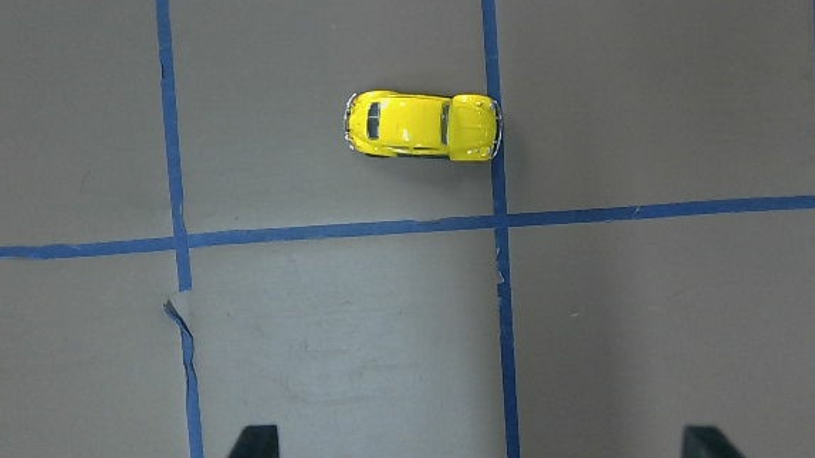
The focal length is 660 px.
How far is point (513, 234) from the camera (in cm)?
49.0
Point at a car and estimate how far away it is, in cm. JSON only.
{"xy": [389, 124], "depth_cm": 45.4}
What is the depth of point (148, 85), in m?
0.488
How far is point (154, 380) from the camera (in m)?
0.499
